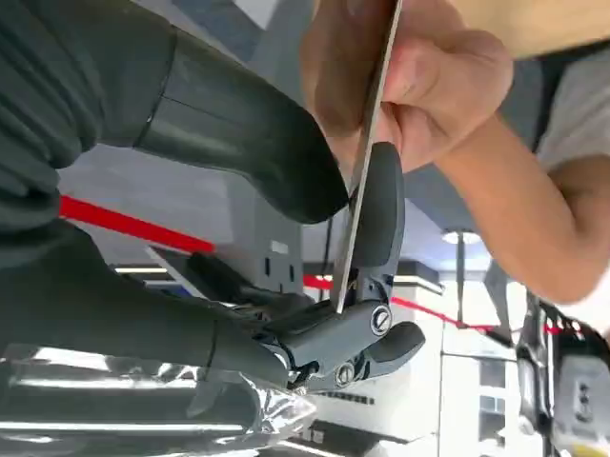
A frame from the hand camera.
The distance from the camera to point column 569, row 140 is 57 centimeters.
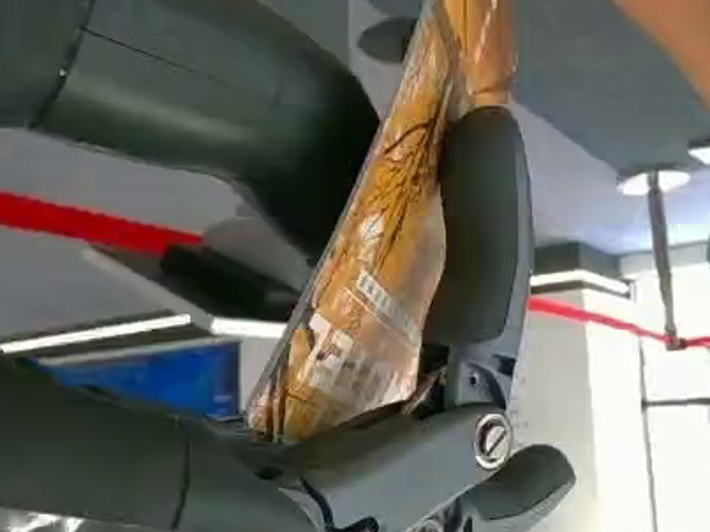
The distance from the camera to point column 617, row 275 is 545 centimeters.
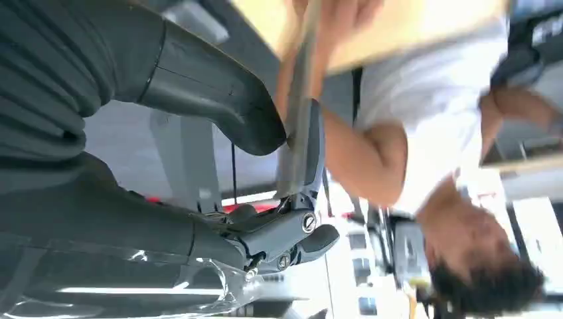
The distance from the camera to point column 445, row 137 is 68 centimeters.
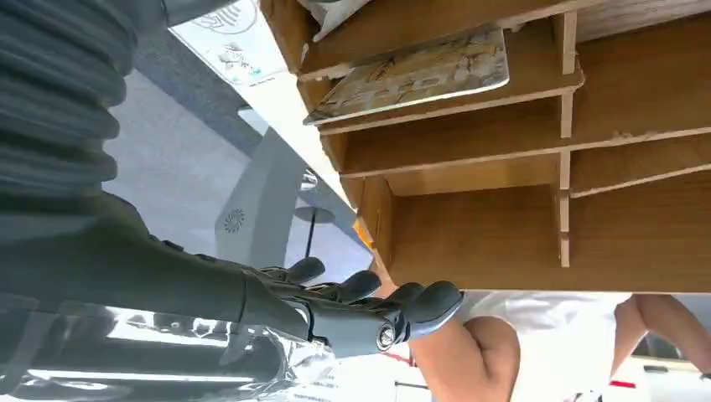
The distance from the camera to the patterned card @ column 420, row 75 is 11 centimeters.
